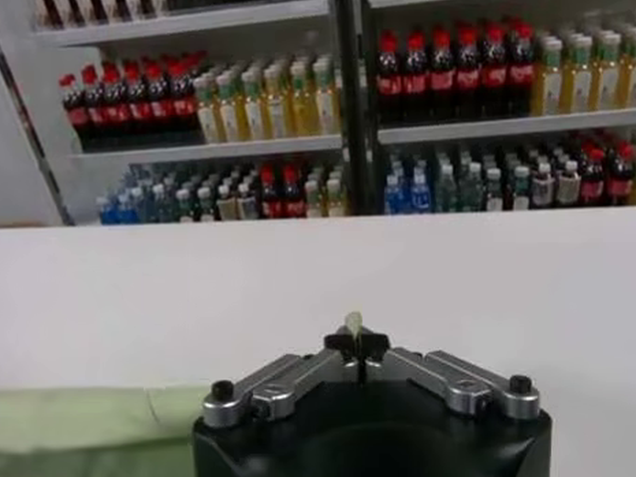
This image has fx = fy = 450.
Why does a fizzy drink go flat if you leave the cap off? The dissolved carbon dioxide gas gradually escapes into the air.
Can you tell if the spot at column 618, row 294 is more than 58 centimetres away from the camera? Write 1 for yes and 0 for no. 0
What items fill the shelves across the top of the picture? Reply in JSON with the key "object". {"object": "bottles of drinks"}
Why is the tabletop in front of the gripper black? It's actually white, not black.
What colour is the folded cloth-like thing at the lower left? It is pale green.
